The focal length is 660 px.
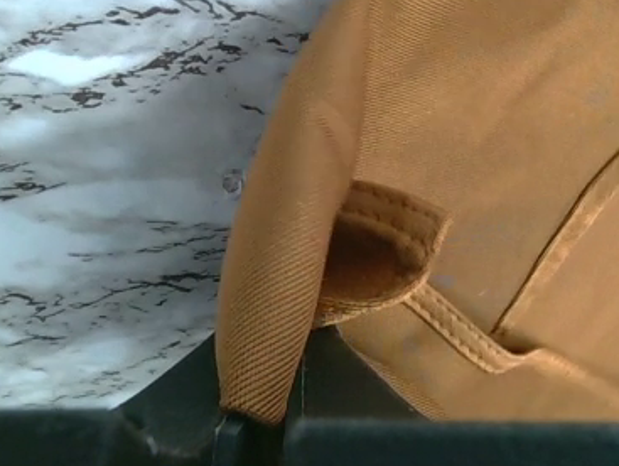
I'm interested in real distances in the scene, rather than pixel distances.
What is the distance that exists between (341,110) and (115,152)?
0.136 ft

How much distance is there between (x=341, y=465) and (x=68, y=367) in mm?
123

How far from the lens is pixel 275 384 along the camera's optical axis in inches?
3.47

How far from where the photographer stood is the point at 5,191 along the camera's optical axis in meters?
0.12

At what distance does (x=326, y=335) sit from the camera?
4.36 inches

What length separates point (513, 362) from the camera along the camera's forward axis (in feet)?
0.68

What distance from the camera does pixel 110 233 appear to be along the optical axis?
0.13 meters

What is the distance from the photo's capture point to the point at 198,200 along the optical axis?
0.13 metres

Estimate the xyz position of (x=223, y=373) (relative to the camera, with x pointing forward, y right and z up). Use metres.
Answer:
(0.091, -0.012, -0.019)

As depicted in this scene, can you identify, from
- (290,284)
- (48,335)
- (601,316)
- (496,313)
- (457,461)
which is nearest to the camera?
(457,461)

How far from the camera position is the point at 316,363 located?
97 millimetres

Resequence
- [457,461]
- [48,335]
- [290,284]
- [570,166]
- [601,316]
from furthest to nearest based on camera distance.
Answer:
[601,316], [570,166], [48,335], [290,284], [457,461]

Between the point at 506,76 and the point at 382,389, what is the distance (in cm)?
8.6

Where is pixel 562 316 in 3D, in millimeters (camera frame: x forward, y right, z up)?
(208, 80, -26)

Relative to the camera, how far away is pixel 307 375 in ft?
0.30

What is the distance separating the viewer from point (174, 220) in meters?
0.13

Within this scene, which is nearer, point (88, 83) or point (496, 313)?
point (88, 83)

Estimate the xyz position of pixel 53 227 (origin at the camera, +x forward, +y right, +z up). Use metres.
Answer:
(0.122, -0.047, 0.001)

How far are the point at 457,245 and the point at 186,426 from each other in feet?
0.36

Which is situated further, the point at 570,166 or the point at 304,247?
the point at 570,166

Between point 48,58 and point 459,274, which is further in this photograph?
point 459,274

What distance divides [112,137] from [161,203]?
0.02 m
